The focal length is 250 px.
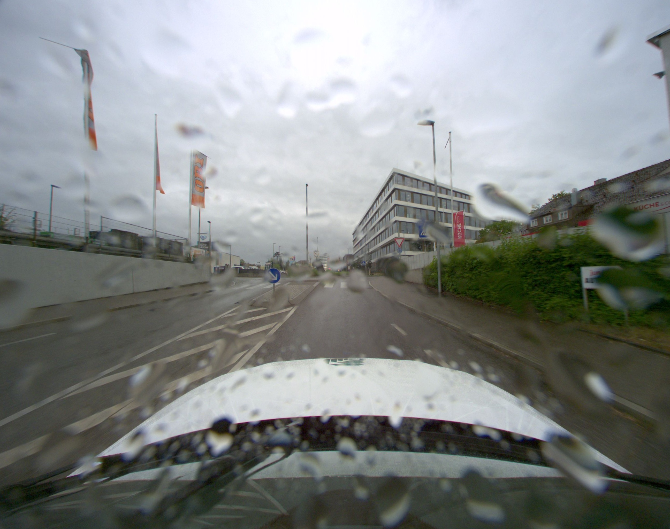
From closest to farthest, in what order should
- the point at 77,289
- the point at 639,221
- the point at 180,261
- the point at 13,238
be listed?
the point at 639,221
the point at 13,238
the point at 77,289
the point at 180,261

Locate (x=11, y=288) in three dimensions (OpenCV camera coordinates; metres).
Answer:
(-9.85, 0.76, 7.52)

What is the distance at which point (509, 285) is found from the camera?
7.08 meters

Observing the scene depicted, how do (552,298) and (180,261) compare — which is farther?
(180,261)

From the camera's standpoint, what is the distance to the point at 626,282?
5146 mm

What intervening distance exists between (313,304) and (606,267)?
8048mm

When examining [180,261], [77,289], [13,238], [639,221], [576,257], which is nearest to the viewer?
[576,257]

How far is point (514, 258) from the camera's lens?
6.95m

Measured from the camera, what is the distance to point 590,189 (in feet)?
98.0

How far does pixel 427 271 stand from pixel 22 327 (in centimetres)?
1440

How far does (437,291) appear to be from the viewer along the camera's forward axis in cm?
1185

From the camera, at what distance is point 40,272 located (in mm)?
8332

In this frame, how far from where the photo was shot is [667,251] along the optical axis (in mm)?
5392

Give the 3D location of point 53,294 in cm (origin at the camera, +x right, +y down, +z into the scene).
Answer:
(-986, 108, 862)

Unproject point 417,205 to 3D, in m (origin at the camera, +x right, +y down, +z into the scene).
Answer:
(3.60, -2.64, 11.66)

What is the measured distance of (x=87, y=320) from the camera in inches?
268

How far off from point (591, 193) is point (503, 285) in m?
32.6

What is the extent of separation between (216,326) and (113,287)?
8.58 m

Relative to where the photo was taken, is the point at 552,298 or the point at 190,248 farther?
the point at 190,248

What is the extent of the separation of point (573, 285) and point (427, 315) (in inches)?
129

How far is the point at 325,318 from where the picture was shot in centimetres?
719

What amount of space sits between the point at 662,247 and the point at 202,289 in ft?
56.9

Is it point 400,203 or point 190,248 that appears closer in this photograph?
point 400,203
